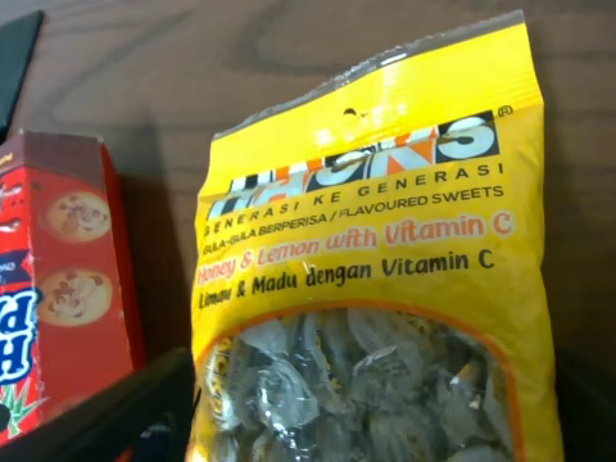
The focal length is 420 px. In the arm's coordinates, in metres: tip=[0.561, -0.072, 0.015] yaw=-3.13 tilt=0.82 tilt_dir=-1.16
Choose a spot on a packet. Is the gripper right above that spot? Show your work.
Packet: pixel (370, 309)
Spot straight below the gripper: (361, 382)
Gap right in the image: about 0.005 m
Gap up in the image: about 0.016 m
Image right, in the arm's axes = (cos(yaw), sin(yaw)) = (cos(-3.13), sin(-3.13)) = (-1.000, -0.012)
Image up, in the arm's axes = (-sin(yaw), cos(yaw)) = (0.012, -1.000)
Move = gap right * image right + gap up * image up = 0.005 * (-1.000, -0.012) + 0.016 * (0.012, -1.000) = (-0.005, -0.016) m
Goal = tip + move = (0.561, -0.072) + (-0.005, -0.016) = (0.556, -0.088) m
Distance to move = sqrt((-0.005)^2 + (-0.016)^2) = 0.017 m
Lined up (within 0.02 m)? 0.017 < 0.02, so yes
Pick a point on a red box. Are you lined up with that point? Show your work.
Red box: pixel (48, 326)
Spot straight below the gripper: (361, 382)
Gap right in the image: about -0.098 m
Gap up in the image: about 0.014 m
Image right, in the arm's axes = (cos(yaw), sin(yaw)) = (cos(-3.13), sin(-3.13)) = (-1.000, -0.012)
Image up, in the arm's axes = (-sin(yaw), cos(yaw)) = (0.012, -1.000)
Move = gap right * image right + gap up * image up = -0.098 * (-1.000, -0.012) + 0.014 * (0.012, -1.000) = (0.098, -0.013) m
Goal = tip + move = (0.561, -0.072) + (0.098, -0.013) = (0.659, -0.085) m
Distance to move = sqrt(0.098^2 + (-0.013)^2) = 0.099 m
Lined up (within 0.02 m)? 0.099 >= 0.02, so no
